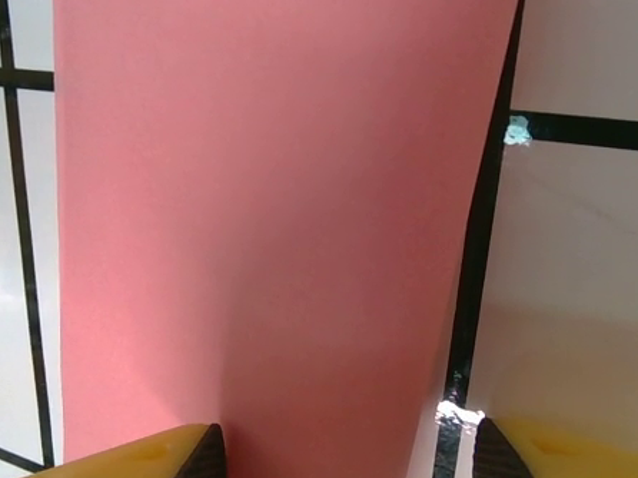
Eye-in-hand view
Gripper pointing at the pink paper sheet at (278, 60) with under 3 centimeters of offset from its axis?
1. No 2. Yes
1

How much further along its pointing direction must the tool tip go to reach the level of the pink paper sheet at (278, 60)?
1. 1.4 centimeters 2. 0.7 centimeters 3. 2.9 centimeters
3

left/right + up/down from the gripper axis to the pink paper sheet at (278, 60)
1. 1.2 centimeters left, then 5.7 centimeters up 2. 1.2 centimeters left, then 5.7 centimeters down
1

